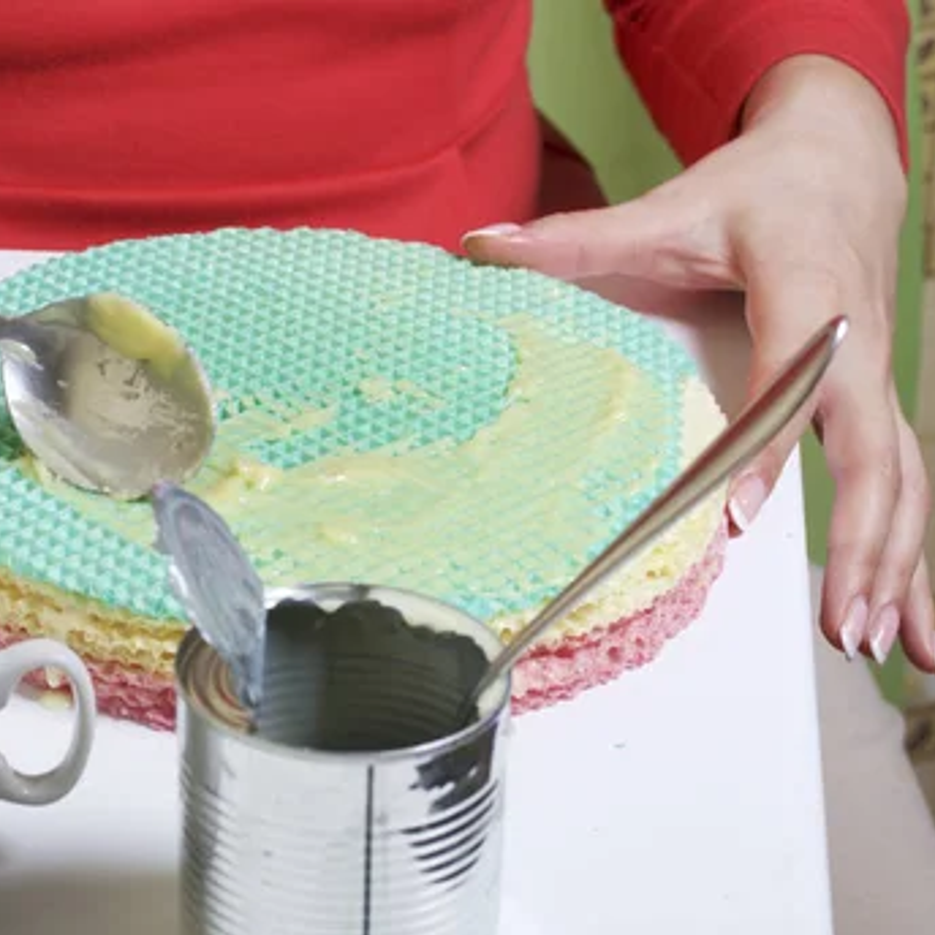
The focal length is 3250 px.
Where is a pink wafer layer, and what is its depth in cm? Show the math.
Pixel: (534, 675)
Endpoints: (36, 683), (697, 610)
Span in the image = sqrt((697 - 36)**2 + (683 - 610)**2) = 665 px
Real span ~ 17.0 cm
Depth = focal length * real span / span in the image = 3250 * 17.0 / 665 = 83.1 cm
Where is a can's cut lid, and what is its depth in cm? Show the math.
Pixel: (213, 583)
Endpoints: (169, 485), (262, 694)
Span in the image = sqrt((262 - 169)**2 + (694 - 485)**2) = 229 px
Real span ~ 5.0 cm
Depth = focal length * real span / span in the image = 3250 * 5.0 / 229 = 71.0 cm
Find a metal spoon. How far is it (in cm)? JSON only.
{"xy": [61, 365], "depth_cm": 90.4}
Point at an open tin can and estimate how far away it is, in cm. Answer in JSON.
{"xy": [341, 824], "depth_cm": 68.1}
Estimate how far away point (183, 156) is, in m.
1.14
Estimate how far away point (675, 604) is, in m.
0.85
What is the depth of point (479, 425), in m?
0.90
